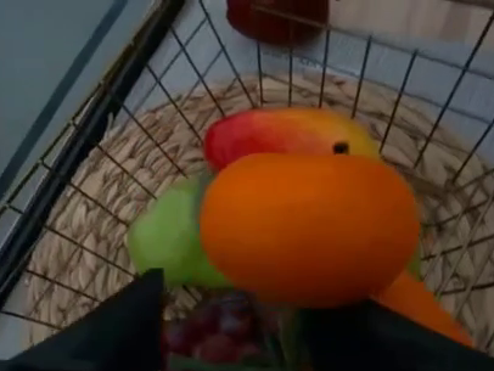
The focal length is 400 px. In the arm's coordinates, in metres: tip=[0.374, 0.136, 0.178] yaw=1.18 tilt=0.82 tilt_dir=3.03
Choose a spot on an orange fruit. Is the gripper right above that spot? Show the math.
Orange fruit: at (309, 225)
Spot straight below the gripper: (238, 291)
Offset right in the image ≈ 0.021 m
Offset up in the image ≈ -0.002 m
Image right, in the arm's axes = (cos(yaw), sin(yaw)) = (cos(1.18), sin(1.18)) = (0.381, 0.925)
Image up, in the arm's axes = (-sin(yaw), cos(yaw)) = (-0.925, 0.381)
Move = offset right * image right + offset up * image up = 0.021 * (0.381, 0.925) + (-0.002) * (-0.925, 0.381) = (0.010, 0.019) m
New position = tip + move = (0.374, 0.136) + (0.010, 0.019) = (0.384, 0.155) m
Length of the move = sqrt(0.010^2 + 0.019^2) = 0.021 m
Lined up (within 0.02 m)? 0.021 >= 0.02, so no
